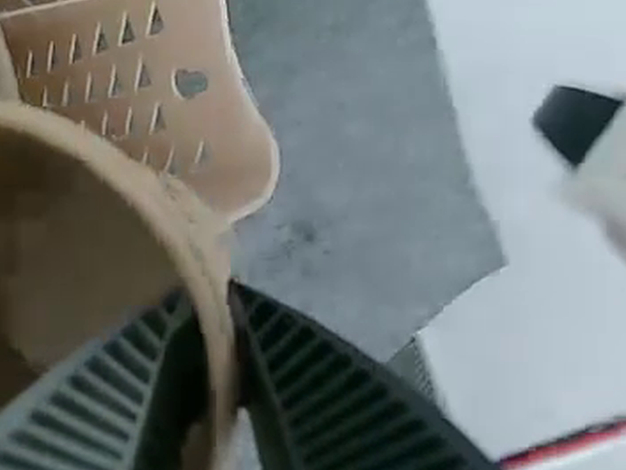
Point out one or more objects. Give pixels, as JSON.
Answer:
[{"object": "tan perforated basket", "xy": [89, 4]}]

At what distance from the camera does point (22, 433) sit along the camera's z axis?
9.4 cm

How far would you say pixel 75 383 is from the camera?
0.102 metres

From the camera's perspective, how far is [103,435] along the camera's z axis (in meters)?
0.095

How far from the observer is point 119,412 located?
9.9cm

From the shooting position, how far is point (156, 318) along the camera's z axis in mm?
115
